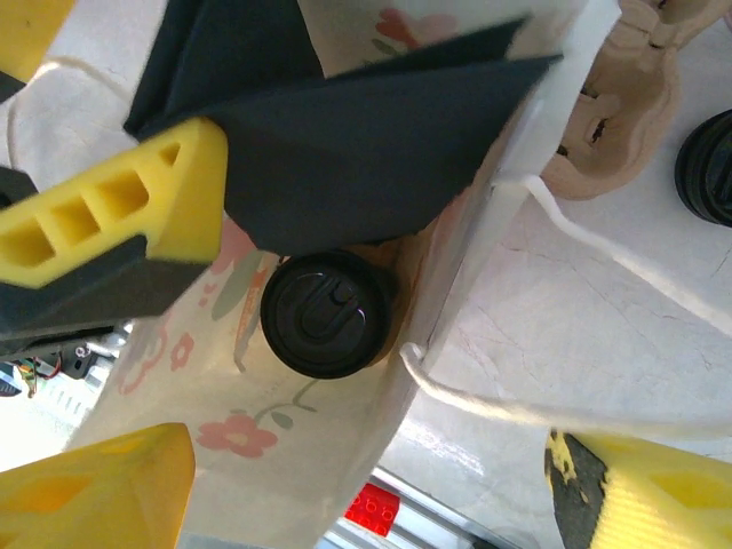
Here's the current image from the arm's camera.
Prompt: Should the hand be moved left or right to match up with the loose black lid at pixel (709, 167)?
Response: Right.

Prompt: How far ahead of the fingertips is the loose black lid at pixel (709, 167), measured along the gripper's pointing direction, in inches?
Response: About 10.6in.

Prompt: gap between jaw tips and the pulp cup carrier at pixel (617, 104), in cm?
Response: About 34.5cm.

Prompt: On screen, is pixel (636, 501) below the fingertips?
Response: Yes.

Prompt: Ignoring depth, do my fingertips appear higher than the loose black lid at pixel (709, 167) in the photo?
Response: No.

